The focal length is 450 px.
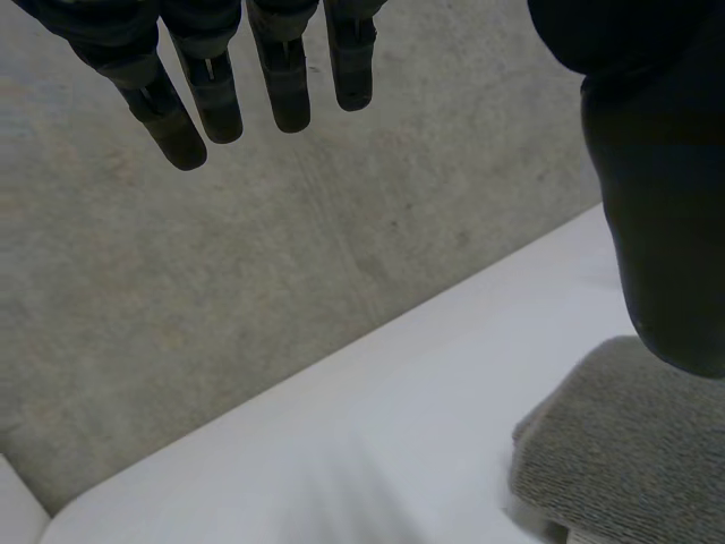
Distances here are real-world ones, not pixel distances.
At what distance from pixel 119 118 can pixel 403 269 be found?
19.24 inches

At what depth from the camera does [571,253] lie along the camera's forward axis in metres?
0.73

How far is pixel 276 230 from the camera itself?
70.2 cm

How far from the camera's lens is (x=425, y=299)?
799 mm

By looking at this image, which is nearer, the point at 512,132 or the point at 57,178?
the point at 57,178

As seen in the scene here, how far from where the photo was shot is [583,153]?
874 mm

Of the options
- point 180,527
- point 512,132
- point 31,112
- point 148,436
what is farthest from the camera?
point 512,132

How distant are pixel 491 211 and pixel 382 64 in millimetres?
321

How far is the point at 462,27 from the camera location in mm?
759

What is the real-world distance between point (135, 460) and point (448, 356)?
0.50 metres

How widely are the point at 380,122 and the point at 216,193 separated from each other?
286mm

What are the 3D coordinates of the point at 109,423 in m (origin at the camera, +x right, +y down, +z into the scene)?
(-0.380, 0.221, 0.660)

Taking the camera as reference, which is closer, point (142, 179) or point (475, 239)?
point (142, 179)

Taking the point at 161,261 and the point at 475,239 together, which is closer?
the point at 161,261

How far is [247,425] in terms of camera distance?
25.26 inches

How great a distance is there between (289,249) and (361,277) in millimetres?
132

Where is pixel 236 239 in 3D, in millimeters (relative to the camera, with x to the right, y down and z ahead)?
(-196, -56, 684)

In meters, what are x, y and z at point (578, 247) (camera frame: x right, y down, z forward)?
(0.359, -0.047, 0.740)

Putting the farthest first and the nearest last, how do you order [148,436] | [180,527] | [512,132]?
[512,132] > [148,436] > [180,527]

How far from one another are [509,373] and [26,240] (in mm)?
650

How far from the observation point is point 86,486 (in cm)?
65.8

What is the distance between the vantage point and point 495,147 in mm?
809

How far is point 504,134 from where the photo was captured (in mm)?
811
